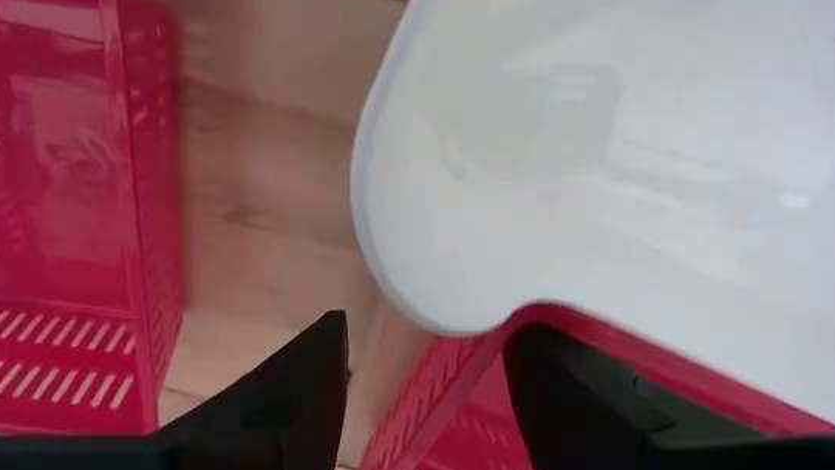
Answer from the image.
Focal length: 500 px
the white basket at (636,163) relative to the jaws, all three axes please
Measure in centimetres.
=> 7.7 right, then 2.1 up, then 7.8 forward
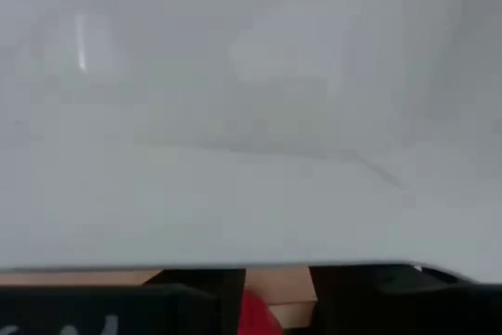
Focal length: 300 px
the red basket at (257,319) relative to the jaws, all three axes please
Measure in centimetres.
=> 0.6 left, then 8.7 down, then 3.7 forward
